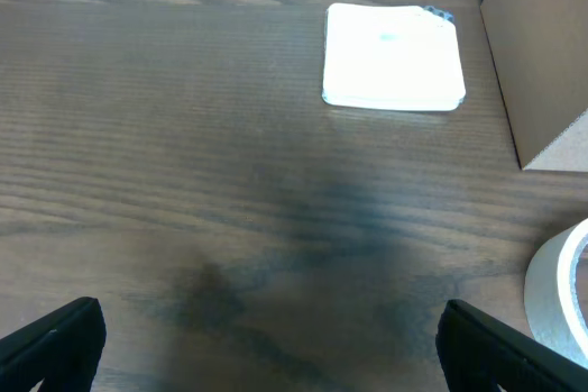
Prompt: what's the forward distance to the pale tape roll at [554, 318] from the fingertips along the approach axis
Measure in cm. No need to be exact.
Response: 4 centimetres

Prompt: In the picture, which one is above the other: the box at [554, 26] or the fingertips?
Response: the box at [554, 26]

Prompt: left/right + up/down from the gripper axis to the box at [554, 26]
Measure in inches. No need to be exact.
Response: right: 6 inches; up: 3 inches

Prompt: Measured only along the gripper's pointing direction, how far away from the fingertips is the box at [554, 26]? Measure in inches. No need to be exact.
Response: 5 inches

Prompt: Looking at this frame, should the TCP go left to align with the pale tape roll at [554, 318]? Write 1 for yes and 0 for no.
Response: 0

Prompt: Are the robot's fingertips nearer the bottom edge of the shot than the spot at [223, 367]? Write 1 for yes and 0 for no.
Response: 0

